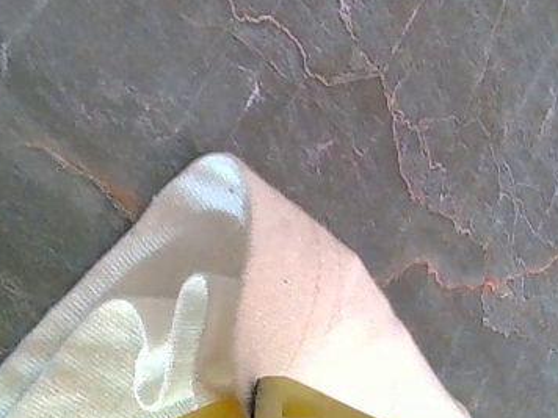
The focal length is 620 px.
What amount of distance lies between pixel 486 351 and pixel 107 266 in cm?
13.3

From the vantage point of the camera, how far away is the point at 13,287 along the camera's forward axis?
0.302 ft

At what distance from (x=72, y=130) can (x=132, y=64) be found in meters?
0.01

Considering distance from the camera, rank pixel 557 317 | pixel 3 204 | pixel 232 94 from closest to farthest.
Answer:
pixel 3 204 < pixel 232 94 < pixel 557 317

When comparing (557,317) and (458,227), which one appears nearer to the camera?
(458,227)

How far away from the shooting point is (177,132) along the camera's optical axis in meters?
0.10

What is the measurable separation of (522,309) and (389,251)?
0.244 feet

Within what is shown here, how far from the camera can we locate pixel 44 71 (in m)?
0.09

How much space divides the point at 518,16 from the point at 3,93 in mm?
127

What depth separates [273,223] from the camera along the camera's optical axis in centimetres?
11.2

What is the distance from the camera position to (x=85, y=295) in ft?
0.32

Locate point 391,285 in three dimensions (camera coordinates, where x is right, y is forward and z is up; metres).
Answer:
(0.027, 0.152, -0.018)

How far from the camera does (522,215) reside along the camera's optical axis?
0.602ft

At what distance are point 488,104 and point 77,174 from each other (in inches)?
4.27

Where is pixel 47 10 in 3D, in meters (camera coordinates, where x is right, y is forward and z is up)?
(-0.033, 0.085, 0.028)

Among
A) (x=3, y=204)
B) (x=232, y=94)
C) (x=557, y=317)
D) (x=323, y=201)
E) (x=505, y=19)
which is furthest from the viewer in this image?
(x=557, y=317)

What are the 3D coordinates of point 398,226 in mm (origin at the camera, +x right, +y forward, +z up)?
(28, 148, -4)

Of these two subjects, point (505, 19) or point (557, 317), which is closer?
point (505, 19)

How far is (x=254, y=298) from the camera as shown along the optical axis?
102 mm

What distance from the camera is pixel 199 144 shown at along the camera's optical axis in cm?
10.7

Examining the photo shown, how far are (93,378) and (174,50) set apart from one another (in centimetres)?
5.5

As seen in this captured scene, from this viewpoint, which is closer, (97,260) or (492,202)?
(97,260)

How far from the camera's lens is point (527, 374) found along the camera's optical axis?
212 mm
